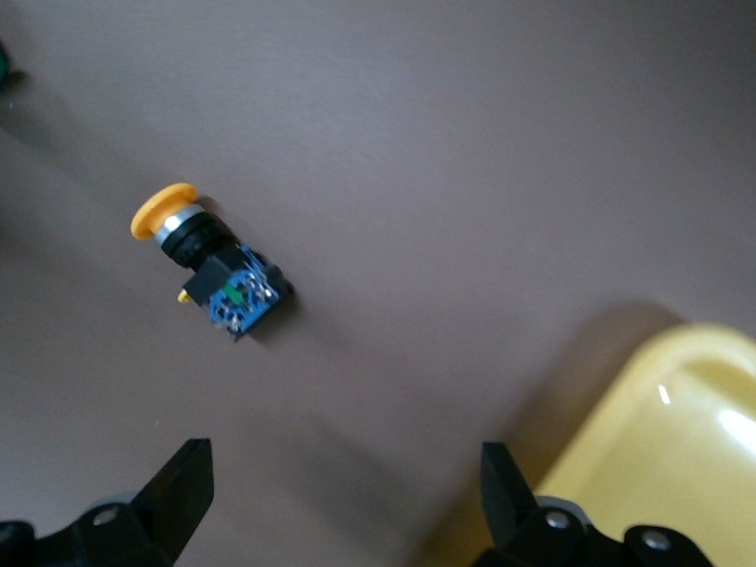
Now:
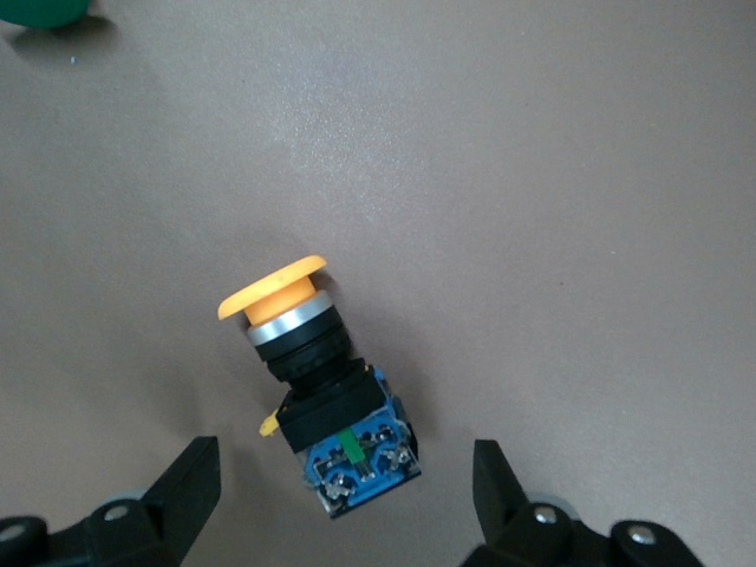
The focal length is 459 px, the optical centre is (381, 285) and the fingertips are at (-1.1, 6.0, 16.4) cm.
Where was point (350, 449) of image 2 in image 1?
[233, 296]
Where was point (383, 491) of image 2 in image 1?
[260, 318]
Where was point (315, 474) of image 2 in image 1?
[218, 317]
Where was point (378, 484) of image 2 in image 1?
[256, 314]
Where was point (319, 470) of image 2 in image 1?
[220, 314]
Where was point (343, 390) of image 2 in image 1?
[216, 259]
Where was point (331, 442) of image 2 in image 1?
[220, 294]
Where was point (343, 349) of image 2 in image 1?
[213, 236]
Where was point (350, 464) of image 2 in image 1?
[236, 305]
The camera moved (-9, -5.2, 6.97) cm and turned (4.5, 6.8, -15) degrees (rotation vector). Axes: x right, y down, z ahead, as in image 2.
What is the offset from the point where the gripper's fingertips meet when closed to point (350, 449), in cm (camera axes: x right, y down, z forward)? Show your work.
Same point in image 1: (233, 296)
Lens distortion: small
Corrected for the turn = (233, 296) rotated by (-4.5, -6.8, 15) degrees = (168, 285)
Parallax in x = 168 − 350 = -182 px
Pixels from centre = 168 − 381 = -213 px
Depth = (focal length × move right − pixels from centre × move ahead) ÷ parallax = (459 × (-9) − (-213) × 6.97) ÷ (-182) = (-4131 − (-1484.61)) ÷ (-182) = -2646.39 ÷ (-182) = 14.5 cm
Right of the camera = (x − centre x) × depth ÷ focal length = (350 − 381) × 14.5 ÷ 459 = -1.0 cm
Down from the camera = (y − centre y) × depth ÷ focal length = (449 − 285) × 14.5 ÷ 459 = 5.2 cm
From the fingertips = (right, down, depth) − fingertips = (-1.0, 5.2, 14.5) − (-1.1, 6.0, 16.4) = (0.1, -0.8, -1.9) cm
Between the fingers? yes
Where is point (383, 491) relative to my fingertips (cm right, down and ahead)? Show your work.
Same point in image 1: (260, 318)
Lens distortion: small
Corrected for the turn = (260, 318) rotated by (-4.5, -6.8, 15) degrees = (190, 315)
Parallax in x = 190 − 383 = -193 px
Pixels from centre = 190 − 381 = -191 px
Depth = (focal length × move right − pixels from centre × move ahead) ÷ parallax = (459 × (-9) − (-191) × 6.97) ÷ (-193) = (-4131 − (-1331.27)) ÷ (-193) = -2799.73 ÷ (-193) = 14.5 cm
Right of the camera = (x − centre x) × depth ÷ focal length = (383 − 381) × 14.5 ÷ 459 = 0.1 cm
Down from the camera = (y − centre y) × depth ÷ focal length = (491 − 285) × 14.5 ÷ 459 = 6.5 cm
From the fingertips = (right, down, depth) − fingertips = (0.1, 6.5, 14.5) − (-1.1, 6.0, 16.4) = (1.2, 0.5, -1.9) cm
Between the fingers? yes
